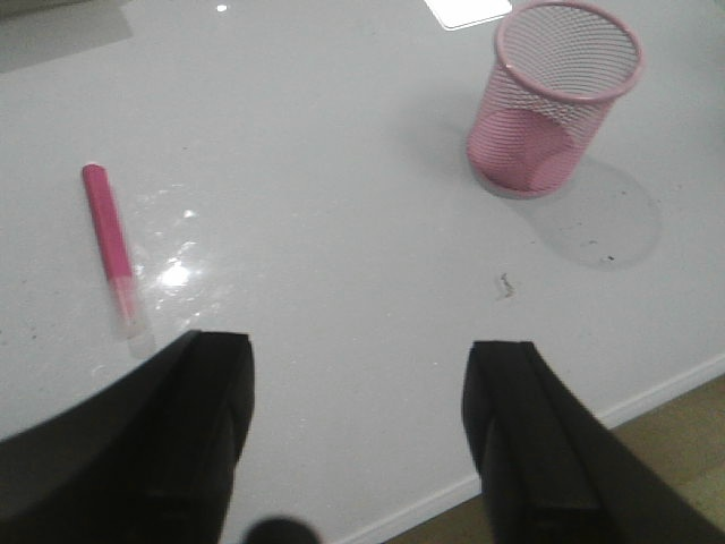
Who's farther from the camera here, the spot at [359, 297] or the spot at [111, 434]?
spot at [359, 297]
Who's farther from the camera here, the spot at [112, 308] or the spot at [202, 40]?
spot at [202, 40]
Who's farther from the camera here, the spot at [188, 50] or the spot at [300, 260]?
spot at [188, 50]
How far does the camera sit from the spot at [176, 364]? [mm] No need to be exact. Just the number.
97
